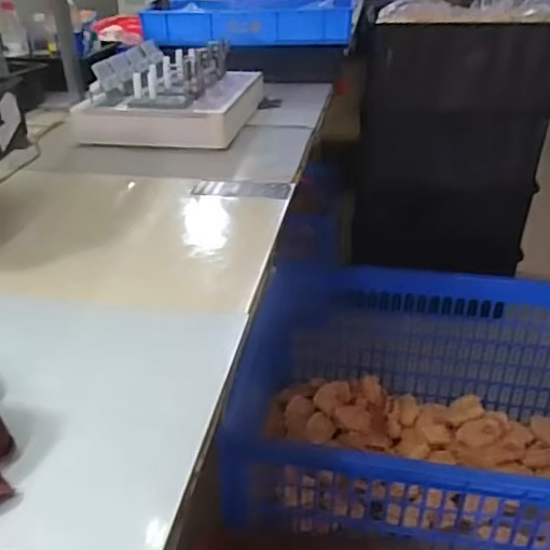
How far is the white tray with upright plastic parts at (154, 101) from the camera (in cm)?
129.9
